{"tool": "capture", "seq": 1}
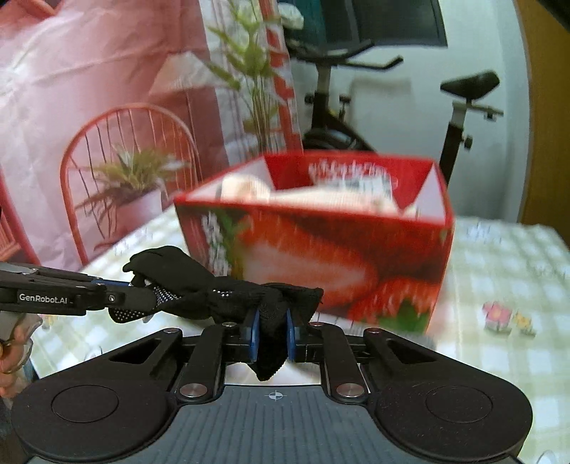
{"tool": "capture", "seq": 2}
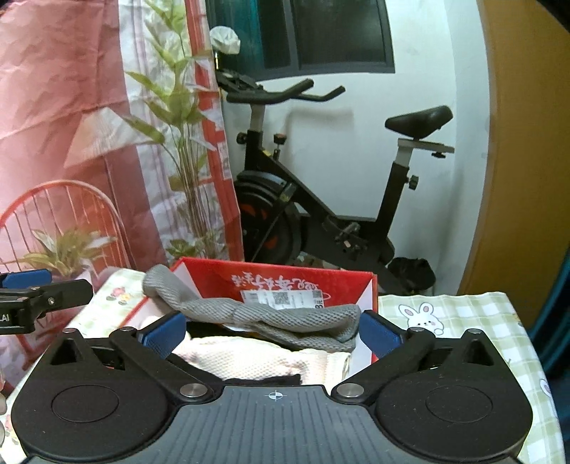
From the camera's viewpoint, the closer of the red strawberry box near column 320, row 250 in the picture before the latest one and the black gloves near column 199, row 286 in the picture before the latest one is the black gloves.
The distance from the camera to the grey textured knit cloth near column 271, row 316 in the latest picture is 31 cm.
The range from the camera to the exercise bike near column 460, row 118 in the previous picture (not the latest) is 69 cm.
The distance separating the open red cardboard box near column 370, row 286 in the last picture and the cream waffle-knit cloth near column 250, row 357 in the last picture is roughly 18 cm.
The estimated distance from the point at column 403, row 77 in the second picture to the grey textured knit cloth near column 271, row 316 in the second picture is 114 cm.
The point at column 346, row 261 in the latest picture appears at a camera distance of 113 cm.
